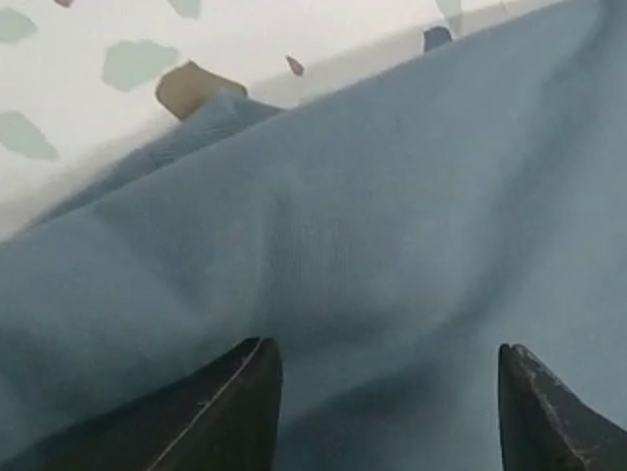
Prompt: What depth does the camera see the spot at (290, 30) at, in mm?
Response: about 184 mm

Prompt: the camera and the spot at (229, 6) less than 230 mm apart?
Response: yes

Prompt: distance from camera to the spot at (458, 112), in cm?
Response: about 19.2 cm

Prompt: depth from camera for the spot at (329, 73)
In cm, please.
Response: about 18.8 cm

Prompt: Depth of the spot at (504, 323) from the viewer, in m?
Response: about 0.190 m

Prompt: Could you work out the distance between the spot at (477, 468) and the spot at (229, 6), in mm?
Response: about 122 mm

